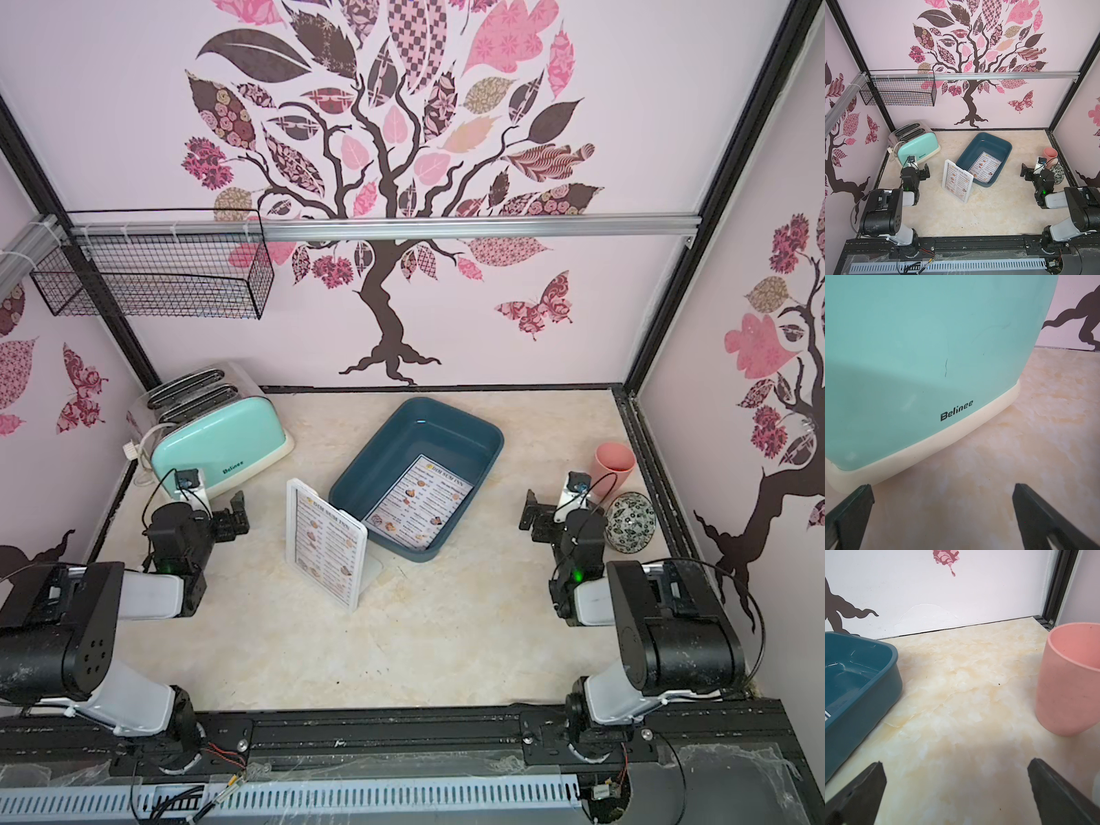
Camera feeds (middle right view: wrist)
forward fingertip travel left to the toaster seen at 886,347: 0.03 meters.
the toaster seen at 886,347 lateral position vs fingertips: 0.03 meters to the left.
